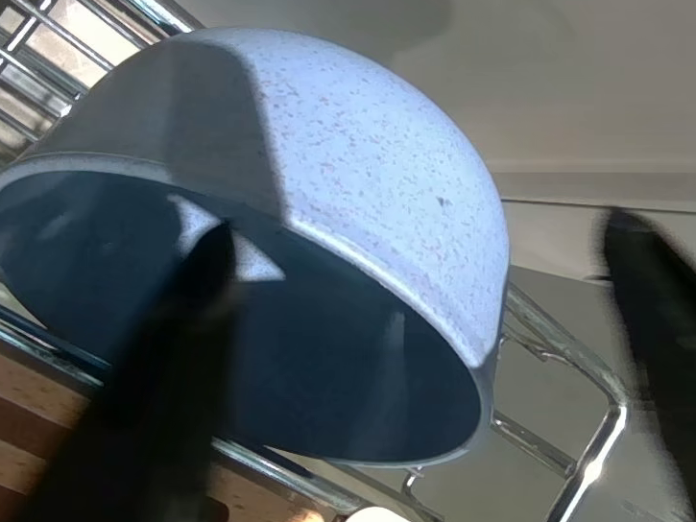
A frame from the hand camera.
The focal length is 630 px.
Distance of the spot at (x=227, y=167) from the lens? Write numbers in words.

nine centimetres

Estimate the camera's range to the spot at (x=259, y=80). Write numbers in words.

ten centimetres

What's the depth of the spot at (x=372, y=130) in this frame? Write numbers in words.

ten centimetres

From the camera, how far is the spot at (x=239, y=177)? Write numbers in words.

nine centimetres

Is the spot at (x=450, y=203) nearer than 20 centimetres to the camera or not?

yes

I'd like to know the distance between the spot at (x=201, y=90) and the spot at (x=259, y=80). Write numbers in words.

one centimetre

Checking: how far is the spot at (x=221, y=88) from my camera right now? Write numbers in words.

ten centimetres

